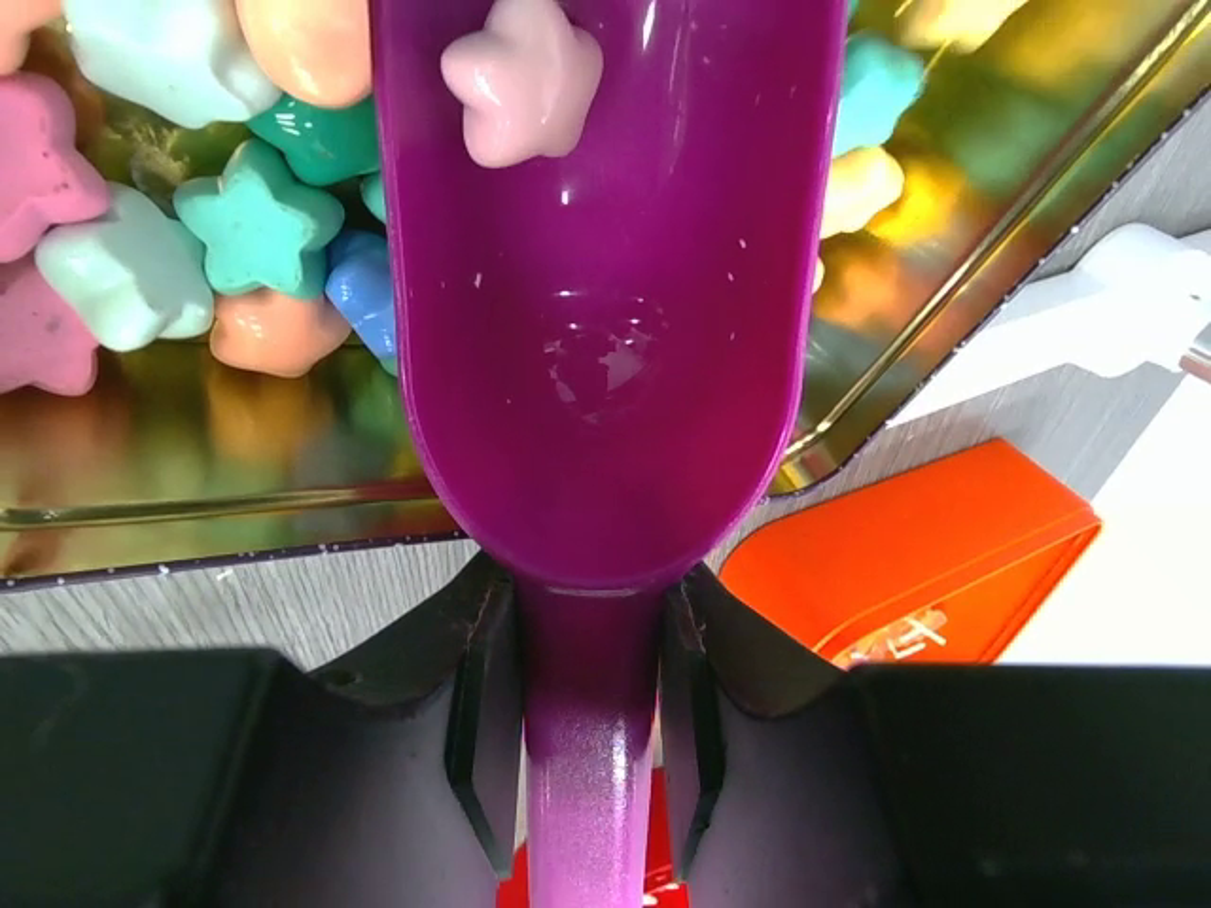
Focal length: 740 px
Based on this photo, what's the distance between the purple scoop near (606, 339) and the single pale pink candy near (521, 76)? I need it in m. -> 0.046 m
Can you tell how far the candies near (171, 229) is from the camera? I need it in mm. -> 109 mm
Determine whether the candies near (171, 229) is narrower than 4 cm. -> yes
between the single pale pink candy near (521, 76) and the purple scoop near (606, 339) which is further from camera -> the purple scoop
